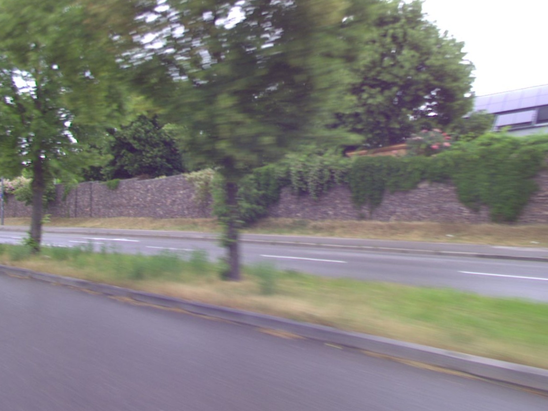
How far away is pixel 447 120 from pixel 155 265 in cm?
1933

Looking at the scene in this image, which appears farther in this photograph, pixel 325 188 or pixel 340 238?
pixel 325 188

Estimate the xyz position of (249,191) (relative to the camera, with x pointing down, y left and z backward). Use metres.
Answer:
(-0.79, 1.40, -26.60)

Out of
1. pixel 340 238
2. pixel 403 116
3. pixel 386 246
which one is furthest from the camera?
pixel 403 116

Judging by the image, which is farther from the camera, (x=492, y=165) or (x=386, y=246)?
(x=492, y=165)

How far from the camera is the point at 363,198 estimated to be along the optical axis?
22.4m

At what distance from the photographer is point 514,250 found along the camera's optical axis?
14.1m

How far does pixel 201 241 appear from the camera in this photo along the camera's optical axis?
2098 cm

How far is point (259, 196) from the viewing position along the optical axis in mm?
26303

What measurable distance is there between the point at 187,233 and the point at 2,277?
1540 cm

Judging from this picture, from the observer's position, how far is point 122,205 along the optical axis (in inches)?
1398

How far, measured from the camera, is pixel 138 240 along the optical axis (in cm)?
2348

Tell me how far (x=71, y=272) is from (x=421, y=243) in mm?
12282

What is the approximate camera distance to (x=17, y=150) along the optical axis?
1294cm

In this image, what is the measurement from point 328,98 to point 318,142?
68cm

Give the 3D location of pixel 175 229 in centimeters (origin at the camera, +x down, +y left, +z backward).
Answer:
(144, 614, -2937)

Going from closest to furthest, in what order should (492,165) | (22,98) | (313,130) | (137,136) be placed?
(313,130)
(22,98)
(492,165)
(137,136)

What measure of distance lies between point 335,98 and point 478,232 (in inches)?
533

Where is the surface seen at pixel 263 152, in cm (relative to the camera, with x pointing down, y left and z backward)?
(-77, 16, -705)

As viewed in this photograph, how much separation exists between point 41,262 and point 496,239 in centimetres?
1526

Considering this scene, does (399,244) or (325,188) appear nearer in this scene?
(399,244)

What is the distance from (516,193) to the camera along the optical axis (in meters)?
17.9

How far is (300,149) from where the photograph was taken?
7.58 meters
